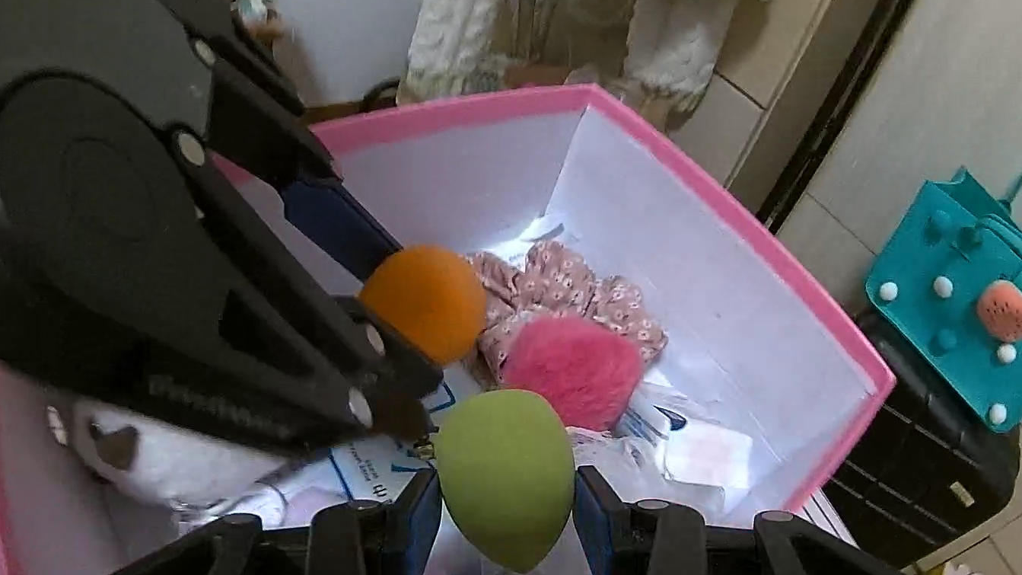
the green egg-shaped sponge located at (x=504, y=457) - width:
3 cm.
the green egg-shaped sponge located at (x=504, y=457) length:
5 cm.
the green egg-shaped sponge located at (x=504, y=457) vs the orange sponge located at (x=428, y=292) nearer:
The green egg-shaped sponge.
